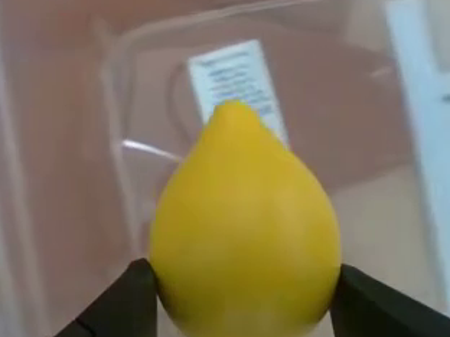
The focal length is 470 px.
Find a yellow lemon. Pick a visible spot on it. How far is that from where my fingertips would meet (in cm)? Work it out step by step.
Where the fingertips would meet: at (243, 287), depth ≈ 10.9 cm
Yellow lemon: at (245, 229), depth ≈ 9.1 cm
Ahead = object depth − fingertip depth = 9.1 − 10.9 = -1.8 cm
Right of the fingertips ≈ -0.1 cm
Down from the fingertips ≈ -1.4 cm
Straight-line distance = √(ahead² + right² + down²) = √((-1.8)² + (-0.1)² + (-1.4)²) = 2.3 cm
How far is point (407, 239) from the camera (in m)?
0.164
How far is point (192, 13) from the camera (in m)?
0.164
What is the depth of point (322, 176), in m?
0.164
